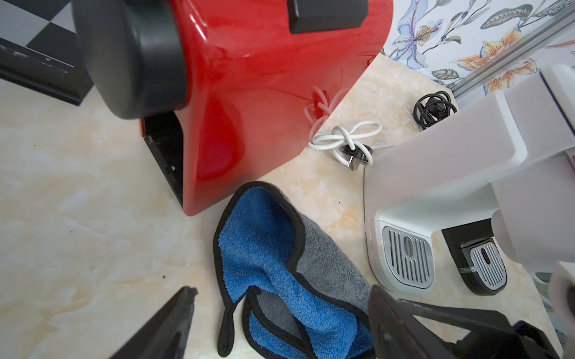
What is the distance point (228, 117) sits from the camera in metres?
0.13

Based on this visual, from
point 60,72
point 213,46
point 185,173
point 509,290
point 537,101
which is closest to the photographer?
point 213,46

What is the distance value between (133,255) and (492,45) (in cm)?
95.4

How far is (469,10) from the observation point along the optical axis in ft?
1.76

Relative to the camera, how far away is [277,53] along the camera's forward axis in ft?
0.37

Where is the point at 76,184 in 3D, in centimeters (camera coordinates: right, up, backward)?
(-19.7, -0.4, -19.7)

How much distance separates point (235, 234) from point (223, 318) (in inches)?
2.88

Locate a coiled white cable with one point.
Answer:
[344,138]

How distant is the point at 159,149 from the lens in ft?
0.77

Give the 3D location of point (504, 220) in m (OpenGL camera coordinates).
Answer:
(0.207, -0.036, -0.212)

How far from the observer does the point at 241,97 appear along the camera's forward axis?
0.12 metres

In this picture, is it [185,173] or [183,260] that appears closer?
[185,173]

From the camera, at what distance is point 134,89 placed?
0.09 meters

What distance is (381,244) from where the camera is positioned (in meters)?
0.31

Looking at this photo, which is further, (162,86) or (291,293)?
(291,293)

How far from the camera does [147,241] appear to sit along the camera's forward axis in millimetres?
207

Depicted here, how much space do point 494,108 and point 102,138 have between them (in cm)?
41.4

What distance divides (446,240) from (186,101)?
0.49 metres
